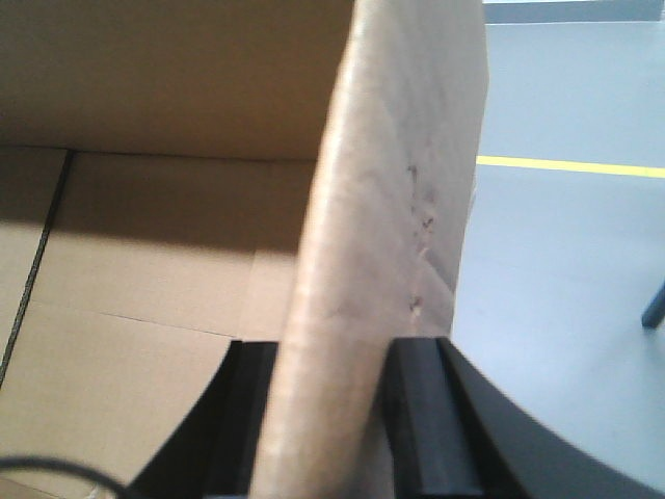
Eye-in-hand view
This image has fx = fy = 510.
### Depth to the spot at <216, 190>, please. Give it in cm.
37 centimetres

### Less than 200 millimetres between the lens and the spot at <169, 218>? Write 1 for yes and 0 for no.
0

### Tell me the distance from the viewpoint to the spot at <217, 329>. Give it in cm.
34 centimetres

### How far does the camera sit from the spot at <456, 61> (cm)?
17 centimetres

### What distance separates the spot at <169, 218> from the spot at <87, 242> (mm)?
71 millimetres

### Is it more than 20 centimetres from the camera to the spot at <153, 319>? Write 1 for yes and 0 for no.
1

